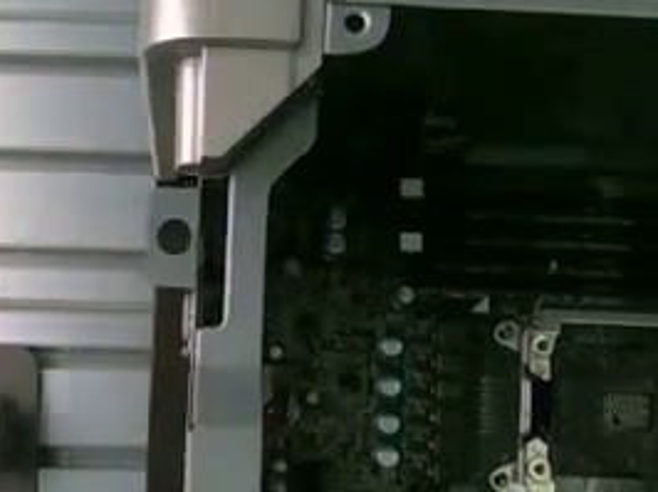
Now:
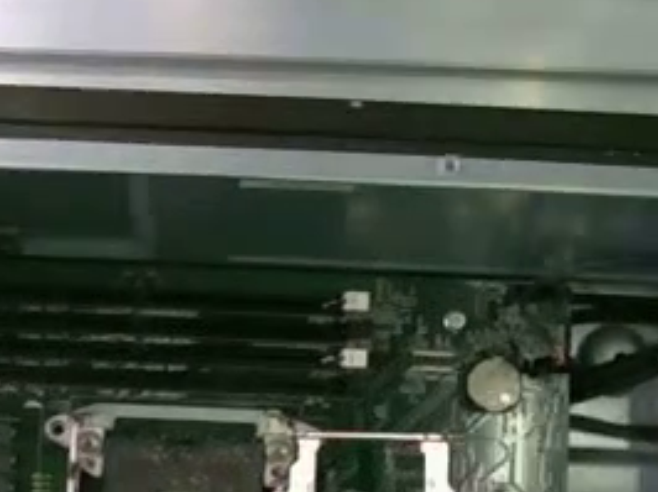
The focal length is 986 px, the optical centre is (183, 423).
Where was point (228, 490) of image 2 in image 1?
out of view
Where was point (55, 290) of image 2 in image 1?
[504, 197]
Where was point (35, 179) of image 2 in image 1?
out of view
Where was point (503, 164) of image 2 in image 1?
out of view
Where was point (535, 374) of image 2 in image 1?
out of view
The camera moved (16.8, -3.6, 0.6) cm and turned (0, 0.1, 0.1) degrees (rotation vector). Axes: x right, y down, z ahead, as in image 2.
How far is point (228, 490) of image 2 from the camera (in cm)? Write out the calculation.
Match in image 1: out of view, so can't triangulate
Depth by eye ~ 36.4 cm
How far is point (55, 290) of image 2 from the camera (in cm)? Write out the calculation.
Match in image 1: (504, 197)
Lens distortion: small
Corrected for the turn = (504, 197) rotated by (0, -0.1, -0.1) degrees = (502, 197)
Shift in x = 502 - 55 = 447 px
Pixels from centre = 502 - 183 = 319 px
Depth = (focal length * move right - pixels from centre * move ahead) / shift = (986 * 16.8 - 319 * 0.6) / 447 = (16564.8 - 191.4) / 447 = 16373.4 / 447 = 36.6 cm
